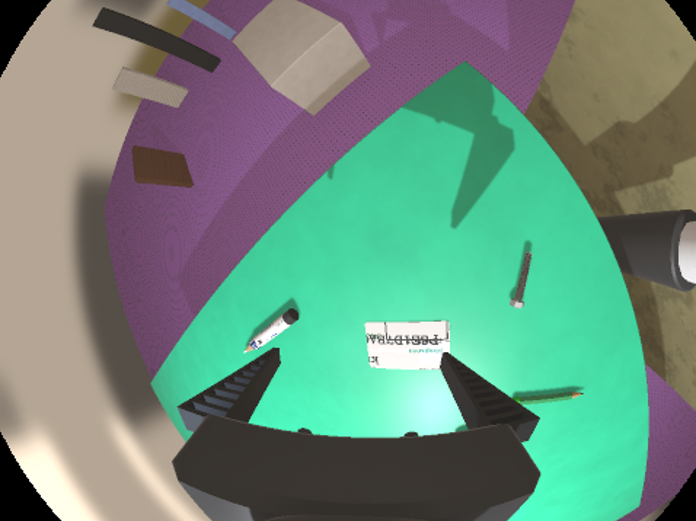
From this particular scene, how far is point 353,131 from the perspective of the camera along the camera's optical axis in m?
1.10

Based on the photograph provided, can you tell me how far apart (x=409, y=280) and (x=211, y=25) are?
256.7 centimetres

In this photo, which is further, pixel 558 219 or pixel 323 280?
pixel 323 280

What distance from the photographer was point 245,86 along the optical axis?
1381mm

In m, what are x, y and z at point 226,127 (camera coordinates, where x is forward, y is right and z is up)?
(1.477, -0.894, 0.957)

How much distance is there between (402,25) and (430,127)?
4.524 ft

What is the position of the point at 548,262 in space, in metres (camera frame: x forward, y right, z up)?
(0.172, 0.179, -0.003)

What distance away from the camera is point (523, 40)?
661 mm

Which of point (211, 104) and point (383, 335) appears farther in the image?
point (211, 104)

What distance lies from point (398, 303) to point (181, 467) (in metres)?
0.22

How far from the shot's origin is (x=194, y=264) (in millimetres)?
1753

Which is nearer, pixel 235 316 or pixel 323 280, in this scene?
pixel 323 280

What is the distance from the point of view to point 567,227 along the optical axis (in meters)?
0.16

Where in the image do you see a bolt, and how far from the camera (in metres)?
(522, 283), 0.178 metres

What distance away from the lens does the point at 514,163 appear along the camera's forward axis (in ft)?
0.57

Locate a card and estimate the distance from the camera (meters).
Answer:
(406, 344), 0.235 meters

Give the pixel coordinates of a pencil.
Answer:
(546, 398)

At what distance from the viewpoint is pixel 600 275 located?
0.483 ft

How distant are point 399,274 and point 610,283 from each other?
22.3 cm

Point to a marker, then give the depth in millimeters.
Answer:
[273, 329], 286 millimeters

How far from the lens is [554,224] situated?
0.545 feet
